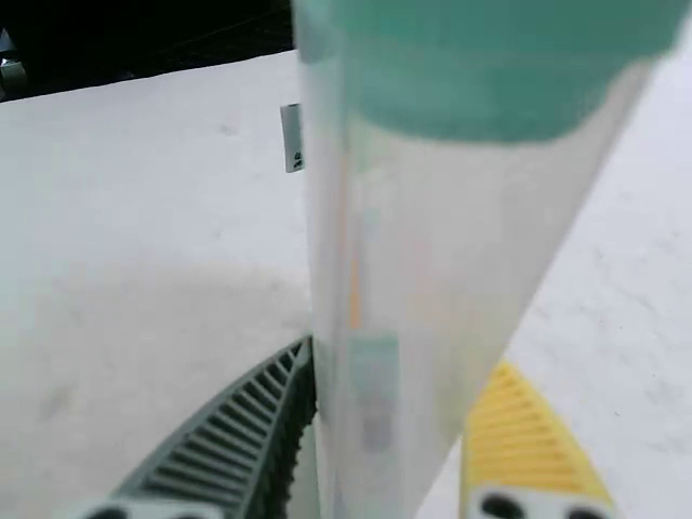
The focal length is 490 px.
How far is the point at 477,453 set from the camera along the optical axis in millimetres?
90

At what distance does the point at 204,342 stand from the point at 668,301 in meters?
0.264

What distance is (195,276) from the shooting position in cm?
29.0

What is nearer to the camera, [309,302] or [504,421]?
[504,421]

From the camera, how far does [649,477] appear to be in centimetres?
21.8

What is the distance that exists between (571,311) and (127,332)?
24.5cm

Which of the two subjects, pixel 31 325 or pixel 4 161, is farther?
pixel 4 161

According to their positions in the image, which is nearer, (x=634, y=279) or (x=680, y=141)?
(x=634, y=279)

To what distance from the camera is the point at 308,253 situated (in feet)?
0.993

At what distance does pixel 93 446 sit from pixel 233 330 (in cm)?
8.2

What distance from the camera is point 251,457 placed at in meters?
0.089

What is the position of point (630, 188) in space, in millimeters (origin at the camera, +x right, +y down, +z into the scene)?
(204, -50, 351)

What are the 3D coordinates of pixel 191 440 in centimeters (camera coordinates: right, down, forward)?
(-2.9, 3.4, 9.2)

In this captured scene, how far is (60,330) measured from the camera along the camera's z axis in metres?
0.263

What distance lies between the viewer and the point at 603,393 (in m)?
0.245

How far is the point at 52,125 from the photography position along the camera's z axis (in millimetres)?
385

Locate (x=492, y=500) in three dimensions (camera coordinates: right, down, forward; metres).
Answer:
(0.023, 0.038, 0.078)

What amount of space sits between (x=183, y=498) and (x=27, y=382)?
211mm

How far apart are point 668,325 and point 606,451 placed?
9.2 centimetres

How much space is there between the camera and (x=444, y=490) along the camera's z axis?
211 mm

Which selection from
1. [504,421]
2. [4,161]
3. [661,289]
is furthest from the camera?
[4,161]

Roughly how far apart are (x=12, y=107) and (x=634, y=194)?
19.16 inches

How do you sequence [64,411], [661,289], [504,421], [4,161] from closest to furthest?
1. [504,421]
2. [64,411]
3. [661,289]
4. [4,161]
